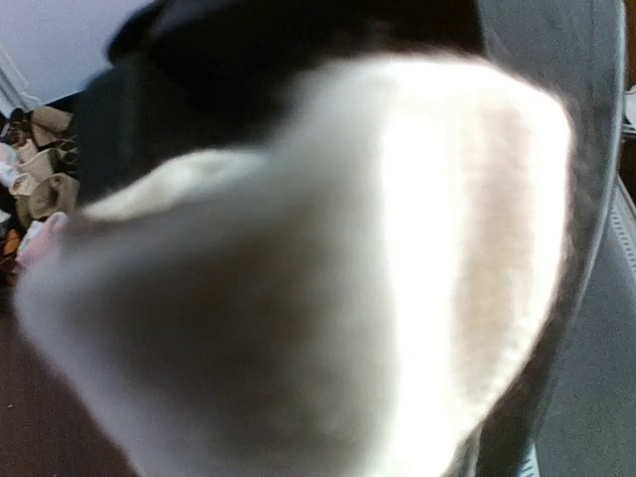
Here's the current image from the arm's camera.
**distance from camera to pixel 547,456?**
0.311 metres

**hey which is further back, pixel 569,431 or pixel 67,132**
pixel 67,132

**Which has the larger distance to the camera, pixel 608,245 or pixel 543,450?**
pixel 608,245

**Tell me if pixel 571,401 is beyond 0.2 metres from the camera. (yes/no)**
yes

**What is the Euclidean distance between pixel 44,169 and pixel 543,450?**
0.823 metres

**How far from the camera would you say pixel 44,169 is?**
0.389 metres

**Measure how far pixel 547,456 and pixel 571,401 are from each other.**
0.083 metres

